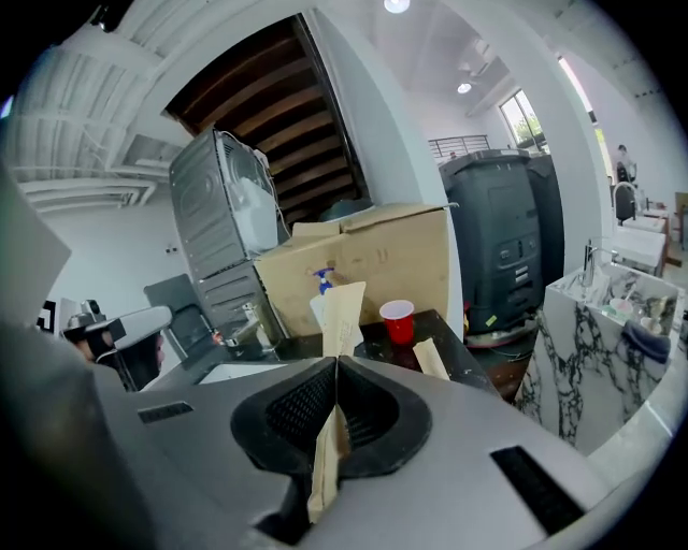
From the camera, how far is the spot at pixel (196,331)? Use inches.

61.7 in.

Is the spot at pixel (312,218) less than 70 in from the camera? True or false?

False.

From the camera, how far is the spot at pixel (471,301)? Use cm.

73.8 cm.

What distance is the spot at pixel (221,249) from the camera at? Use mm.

730 mm.

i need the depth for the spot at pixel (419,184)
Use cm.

51.1 cm.

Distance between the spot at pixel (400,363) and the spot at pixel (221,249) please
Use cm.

92.1 cm.

